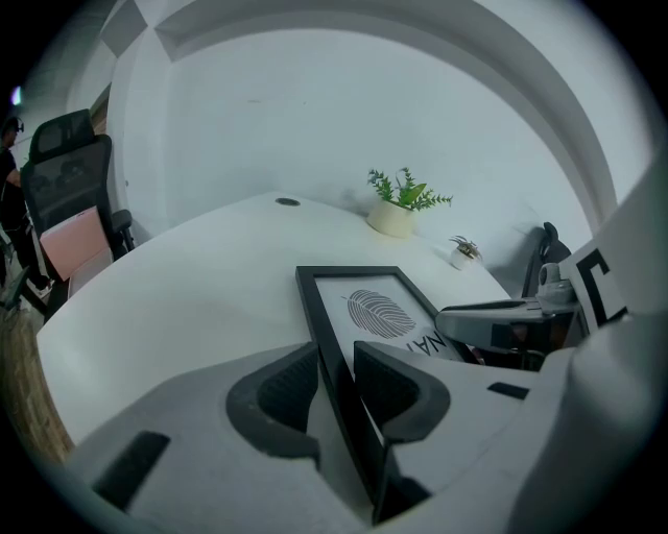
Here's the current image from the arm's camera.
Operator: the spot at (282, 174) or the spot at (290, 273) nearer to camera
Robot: the spot at (290, 273)
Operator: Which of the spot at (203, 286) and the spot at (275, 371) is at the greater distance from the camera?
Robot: the spot at (203, 286)
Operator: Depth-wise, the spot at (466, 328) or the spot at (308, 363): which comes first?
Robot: the spot at (308, 363)
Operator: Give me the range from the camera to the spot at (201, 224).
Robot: 0.211 metres
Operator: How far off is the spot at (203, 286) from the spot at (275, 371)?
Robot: 0.120 metres
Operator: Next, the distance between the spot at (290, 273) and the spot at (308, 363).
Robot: 0.108 metres
